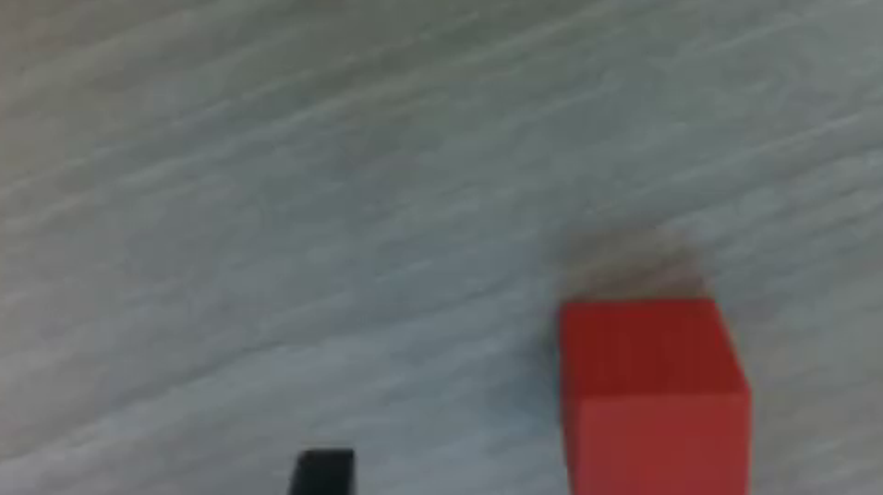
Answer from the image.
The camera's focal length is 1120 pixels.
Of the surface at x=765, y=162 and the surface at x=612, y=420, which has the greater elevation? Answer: The surface at x=612, y=420
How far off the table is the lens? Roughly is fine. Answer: 16 centimeters
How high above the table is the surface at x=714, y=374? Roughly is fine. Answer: 2 centimeters
